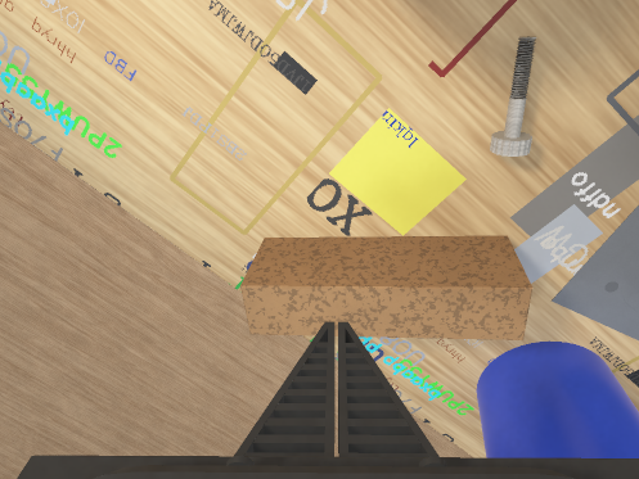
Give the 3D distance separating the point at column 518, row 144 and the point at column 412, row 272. About 8.2 cm.
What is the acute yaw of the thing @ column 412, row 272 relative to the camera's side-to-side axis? About 5°.
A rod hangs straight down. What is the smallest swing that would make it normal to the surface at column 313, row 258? About 90°.
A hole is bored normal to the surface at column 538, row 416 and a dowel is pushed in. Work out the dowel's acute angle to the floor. About 2°.
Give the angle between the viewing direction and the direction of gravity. About 30°.
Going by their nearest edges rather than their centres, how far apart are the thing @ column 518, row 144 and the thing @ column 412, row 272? About 5.4 cm.
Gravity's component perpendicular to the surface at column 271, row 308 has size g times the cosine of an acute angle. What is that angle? About 0°.
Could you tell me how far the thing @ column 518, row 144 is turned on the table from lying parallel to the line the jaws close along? About 88°.
